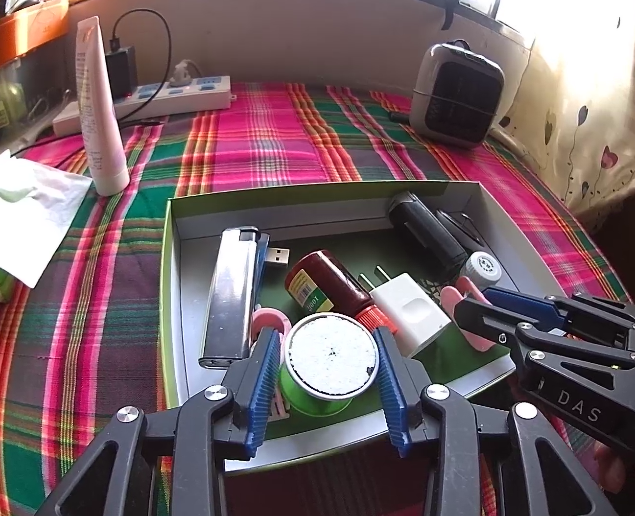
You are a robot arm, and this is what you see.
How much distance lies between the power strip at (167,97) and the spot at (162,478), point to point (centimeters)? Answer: 37.6 centimetres.
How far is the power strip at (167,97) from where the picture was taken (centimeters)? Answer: 29.9 centimetres.
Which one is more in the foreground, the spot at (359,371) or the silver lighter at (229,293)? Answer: The spot at (359,371).
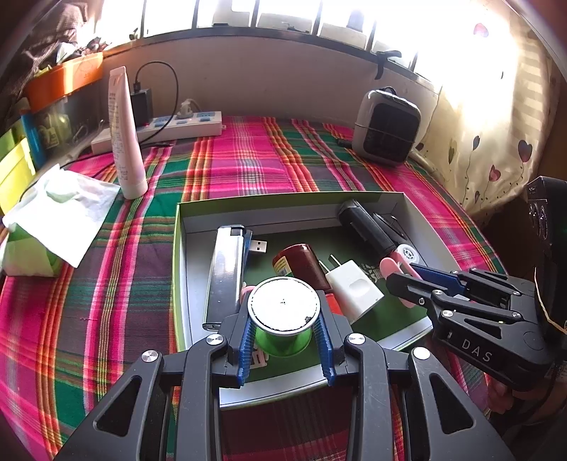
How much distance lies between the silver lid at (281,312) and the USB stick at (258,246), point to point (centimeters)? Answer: 8.5 centimetres.
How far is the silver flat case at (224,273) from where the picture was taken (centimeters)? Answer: 13.3 centimetres.
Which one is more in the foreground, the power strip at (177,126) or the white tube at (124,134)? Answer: The white tube.
